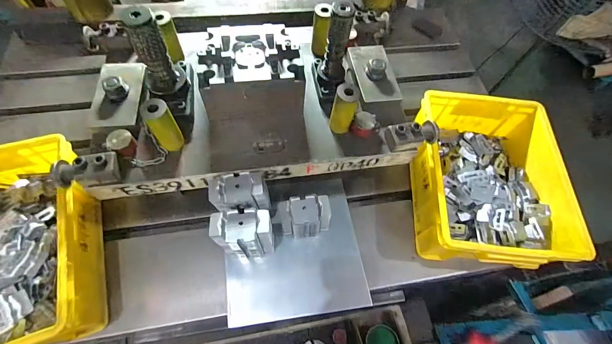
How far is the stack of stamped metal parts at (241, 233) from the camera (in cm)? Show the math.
Endpoints: (208, 234), (273, 234)
Physical size ≈ 11.5 cm
Size in the image = 273 − 208 = 65 px
Focal length ≈ 300 px
Depth = focal length × physical size ÷ size in the image = 300 × 11.5 ÷ 65 = 53.1 cm
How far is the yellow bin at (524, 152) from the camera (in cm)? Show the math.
Endpoints: (414, 238), (591, 238)
Physical size ≈ 36.6 cm
Size in the image = 591 − 414 = 177 px
Depth = focal length × physical size ÷ size in the image = 300 × 36.6 ÷ 177 = 62.0 cm
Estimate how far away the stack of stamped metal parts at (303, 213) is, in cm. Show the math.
Endpoints: (275, 215), (331, 215)
Physical size ≈ 10.6 cm
Size in the image = 331 − 275 = 56 px
Depth = focal length × physical size ÷ size in the image = 300 × 10.6 ÷ 56 = 56.8 cm
